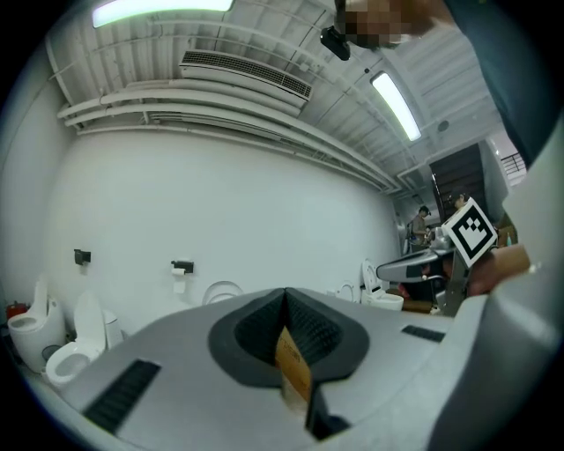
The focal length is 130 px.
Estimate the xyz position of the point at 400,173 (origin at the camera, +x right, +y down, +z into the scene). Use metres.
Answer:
(2.628, -1.150, 2.284)

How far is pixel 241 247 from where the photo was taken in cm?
121.9

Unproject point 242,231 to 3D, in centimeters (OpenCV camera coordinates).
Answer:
(-38.9, 6.7, 125.5)

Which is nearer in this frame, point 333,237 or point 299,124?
point 299,124

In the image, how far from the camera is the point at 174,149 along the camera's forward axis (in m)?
1.08

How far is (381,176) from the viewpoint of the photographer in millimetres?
2316

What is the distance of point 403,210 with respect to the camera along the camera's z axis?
10.845 ft

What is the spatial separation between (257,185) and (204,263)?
3.157ft

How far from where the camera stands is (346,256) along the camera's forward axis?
181.9 cm

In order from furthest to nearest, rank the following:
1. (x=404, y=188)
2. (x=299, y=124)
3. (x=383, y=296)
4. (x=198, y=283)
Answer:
(x=404, y=188), (x=383, y=296), (x=299, y=124), (x=198, y=283)

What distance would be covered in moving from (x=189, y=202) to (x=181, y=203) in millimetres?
76

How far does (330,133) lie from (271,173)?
119.9 cm

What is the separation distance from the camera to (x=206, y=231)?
110.4 centimetres

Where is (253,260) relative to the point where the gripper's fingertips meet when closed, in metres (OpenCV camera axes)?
(-0.293, 0.294, 1.130)

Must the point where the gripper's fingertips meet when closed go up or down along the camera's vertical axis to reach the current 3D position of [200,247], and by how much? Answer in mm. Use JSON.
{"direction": "down", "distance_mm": 147}

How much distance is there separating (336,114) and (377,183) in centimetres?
195.0

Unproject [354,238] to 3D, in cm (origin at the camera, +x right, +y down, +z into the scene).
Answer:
(116.0, 22.6, 199.0)

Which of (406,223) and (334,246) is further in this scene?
(406,223)

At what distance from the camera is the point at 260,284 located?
47.78 inches

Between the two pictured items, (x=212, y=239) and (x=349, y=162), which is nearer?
(x=212, y=239)

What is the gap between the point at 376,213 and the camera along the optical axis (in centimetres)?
255.7

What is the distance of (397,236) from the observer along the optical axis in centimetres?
294.1

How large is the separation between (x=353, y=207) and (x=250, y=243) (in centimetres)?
187.0

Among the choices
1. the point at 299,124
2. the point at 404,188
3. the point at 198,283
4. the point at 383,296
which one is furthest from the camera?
the point at 404,188

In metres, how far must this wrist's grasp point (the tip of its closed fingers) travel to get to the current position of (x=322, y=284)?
1.66

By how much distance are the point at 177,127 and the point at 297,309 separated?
1895mm

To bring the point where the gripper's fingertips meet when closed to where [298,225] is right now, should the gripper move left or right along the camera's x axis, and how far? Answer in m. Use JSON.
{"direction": "right", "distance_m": 0.173}
